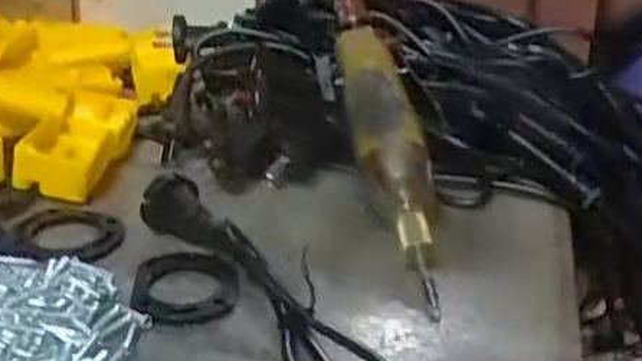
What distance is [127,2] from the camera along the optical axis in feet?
2.370

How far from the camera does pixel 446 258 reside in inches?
17.50

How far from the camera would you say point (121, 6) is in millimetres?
728

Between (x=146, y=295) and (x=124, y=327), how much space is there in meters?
0.027

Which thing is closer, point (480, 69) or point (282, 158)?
point (282, 158)

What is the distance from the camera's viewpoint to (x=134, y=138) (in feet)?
1.885

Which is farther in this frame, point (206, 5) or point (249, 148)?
point (206, 5)

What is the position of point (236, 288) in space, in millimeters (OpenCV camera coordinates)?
(-41, 52, 408)

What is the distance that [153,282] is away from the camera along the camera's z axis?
41.5cm

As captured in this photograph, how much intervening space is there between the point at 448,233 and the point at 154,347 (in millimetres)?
177

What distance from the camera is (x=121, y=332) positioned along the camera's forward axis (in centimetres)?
37.5

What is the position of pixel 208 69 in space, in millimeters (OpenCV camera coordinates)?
(-75, -73, 561)

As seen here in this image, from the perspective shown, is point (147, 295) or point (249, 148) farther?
point (249, 148)

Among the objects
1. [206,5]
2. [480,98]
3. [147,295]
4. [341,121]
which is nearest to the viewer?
[147,295]

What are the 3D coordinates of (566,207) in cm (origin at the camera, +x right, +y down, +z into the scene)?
(14.4, 1.6, 49.0)

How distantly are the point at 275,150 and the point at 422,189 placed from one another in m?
0.107

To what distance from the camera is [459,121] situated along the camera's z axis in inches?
21.25

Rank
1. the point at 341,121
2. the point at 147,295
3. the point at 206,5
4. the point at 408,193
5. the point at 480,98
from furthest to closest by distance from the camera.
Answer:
the point at 206,5
the point at 480,98
the point at 341,121
the point at 408,193
the point at 147,295

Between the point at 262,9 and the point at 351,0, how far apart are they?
0.070 meters

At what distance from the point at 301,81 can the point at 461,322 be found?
196 millimetres

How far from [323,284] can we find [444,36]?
0.782 feet

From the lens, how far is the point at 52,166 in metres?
0.472

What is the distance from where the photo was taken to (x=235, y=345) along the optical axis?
0.374 meters
